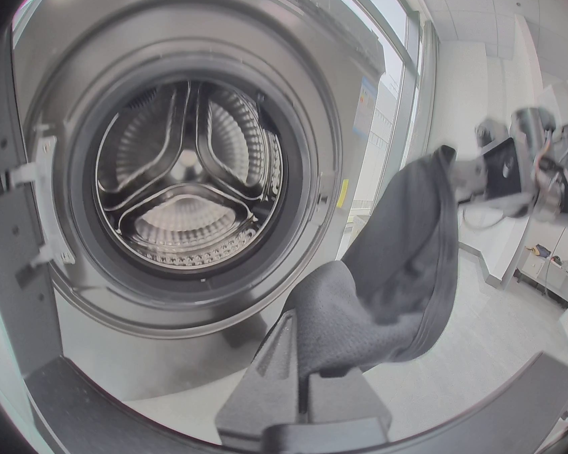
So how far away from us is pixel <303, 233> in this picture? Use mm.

321 millimetres

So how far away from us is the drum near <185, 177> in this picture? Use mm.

412 millimetres

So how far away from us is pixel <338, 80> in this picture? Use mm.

211 millimetres

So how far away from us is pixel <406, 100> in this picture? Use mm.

1374 millimetres

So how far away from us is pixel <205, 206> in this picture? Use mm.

482 millimetres

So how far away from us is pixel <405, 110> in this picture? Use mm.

1419 millimetres

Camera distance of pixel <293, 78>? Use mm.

185 millimetres

